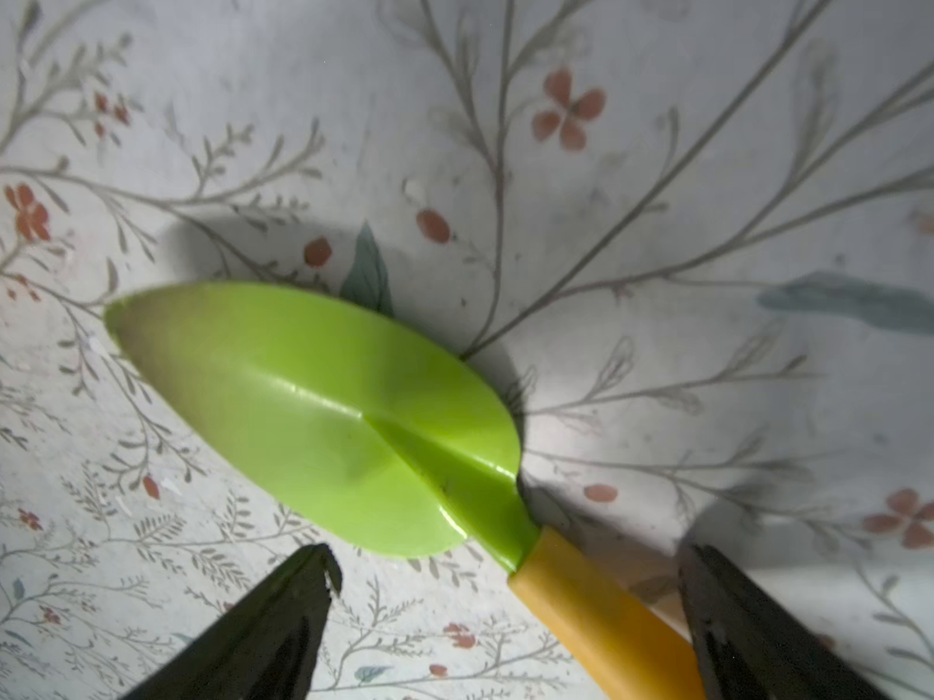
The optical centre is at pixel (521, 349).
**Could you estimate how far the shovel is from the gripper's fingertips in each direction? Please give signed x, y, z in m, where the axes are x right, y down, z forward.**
(-0.040, -0.035, -0.001)

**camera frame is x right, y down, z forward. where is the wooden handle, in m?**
(0.029, 0.068, 0.091)

